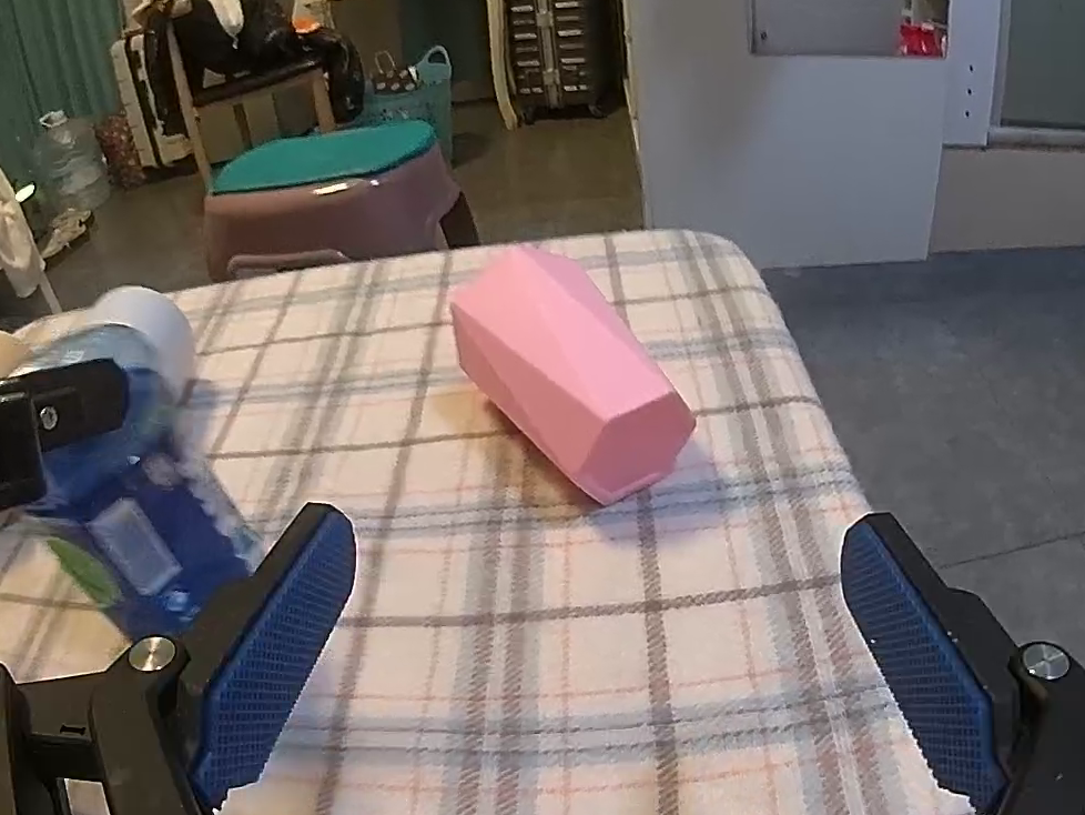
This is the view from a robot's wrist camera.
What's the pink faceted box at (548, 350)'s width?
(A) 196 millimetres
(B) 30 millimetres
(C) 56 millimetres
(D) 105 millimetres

C

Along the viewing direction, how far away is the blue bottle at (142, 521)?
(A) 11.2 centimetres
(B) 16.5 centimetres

B

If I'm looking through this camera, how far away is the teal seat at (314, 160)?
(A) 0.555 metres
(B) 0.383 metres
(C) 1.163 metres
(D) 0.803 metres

D

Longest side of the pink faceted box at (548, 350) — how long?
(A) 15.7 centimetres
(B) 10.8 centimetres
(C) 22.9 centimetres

B

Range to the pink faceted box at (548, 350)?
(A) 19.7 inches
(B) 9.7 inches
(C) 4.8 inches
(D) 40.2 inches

B

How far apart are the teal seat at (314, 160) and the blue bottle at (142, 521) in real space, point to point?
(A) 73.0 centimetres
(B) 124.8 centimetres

A

